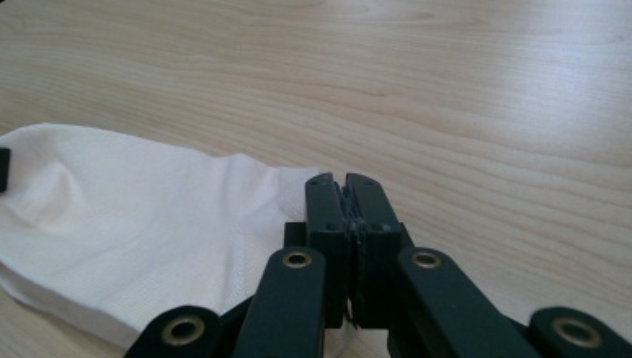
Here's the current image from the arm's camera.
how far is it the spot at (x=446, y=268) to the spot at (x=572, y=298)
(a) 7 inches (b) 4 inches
b
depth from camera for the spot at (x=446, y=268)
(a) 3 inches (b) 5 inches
a
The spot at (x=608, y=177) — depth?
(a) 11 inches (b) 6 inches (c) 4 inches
b
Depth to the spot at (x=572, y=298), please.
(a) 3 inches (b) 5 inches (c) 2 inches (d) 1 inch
b
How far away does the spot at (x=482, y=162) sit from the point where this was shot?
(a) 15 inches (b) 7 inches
b
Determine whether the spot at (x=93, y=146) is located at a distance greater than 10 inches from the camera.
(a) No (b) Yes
a
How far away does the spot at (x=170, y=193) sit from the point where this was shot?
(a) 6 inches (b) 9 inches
a
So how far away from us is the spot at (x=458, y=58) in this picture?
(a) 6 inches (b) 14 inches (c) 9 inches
c
